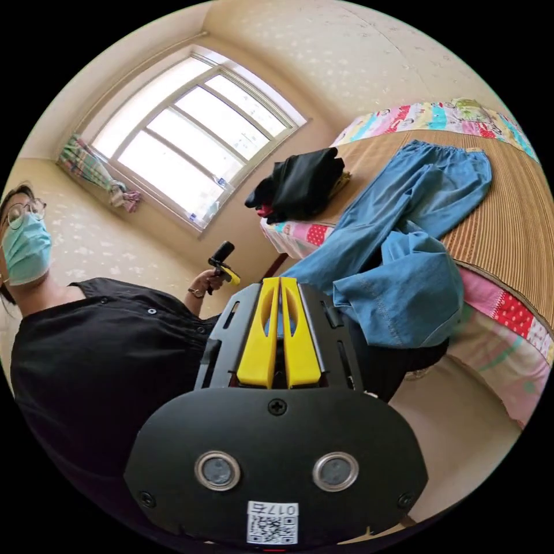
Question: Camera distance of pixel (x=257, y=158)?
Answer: 1.580 meters

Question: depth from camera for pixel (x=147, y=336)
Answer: 0.193 meters

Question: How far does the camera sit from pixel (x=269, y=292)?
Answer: 0.107 meters

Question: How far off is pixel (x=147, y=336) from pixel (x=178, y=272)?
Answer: 1.271 meters

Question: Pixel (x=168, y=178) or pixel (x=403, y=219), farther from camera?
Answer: pixel (x=168, y=178)

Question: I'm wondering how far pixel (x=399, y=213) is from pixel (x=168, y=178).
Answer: 2.066 meters

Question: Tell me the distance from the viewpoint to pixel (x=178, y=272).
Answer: 1.263 meters

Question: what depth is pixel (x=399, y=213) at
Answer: 0.339 meters

